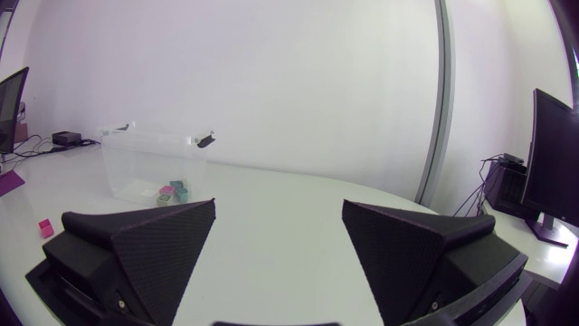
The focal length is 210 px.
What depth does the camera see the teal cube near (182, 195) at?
~40.5 centimetres
